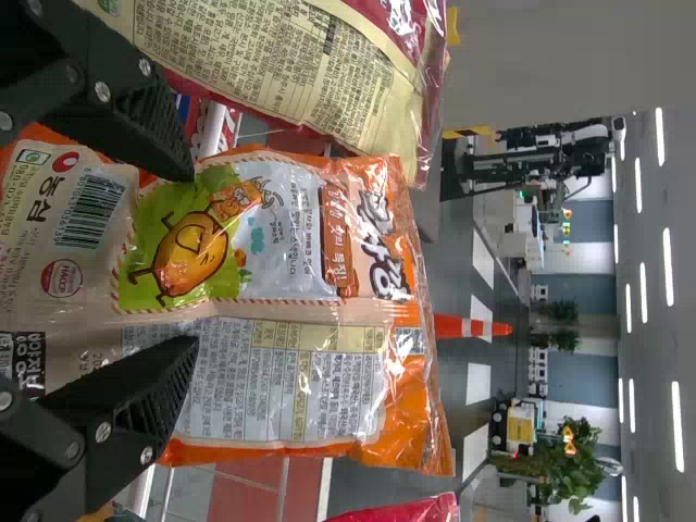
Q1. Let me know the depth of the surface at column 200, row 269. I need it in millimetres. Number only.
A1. 154

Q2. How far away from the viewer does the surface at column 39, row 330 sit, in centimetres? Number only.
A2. 14.5

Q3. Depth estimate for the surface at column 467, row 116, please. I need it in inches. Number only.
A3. 81.6

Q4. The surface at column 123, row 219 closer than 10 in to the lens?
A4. Yes.

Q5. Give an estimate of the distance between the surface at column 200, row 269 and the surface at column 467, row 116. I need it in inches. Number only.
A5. 83.9

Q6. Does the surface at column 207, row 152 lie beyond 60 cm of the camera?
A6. No.

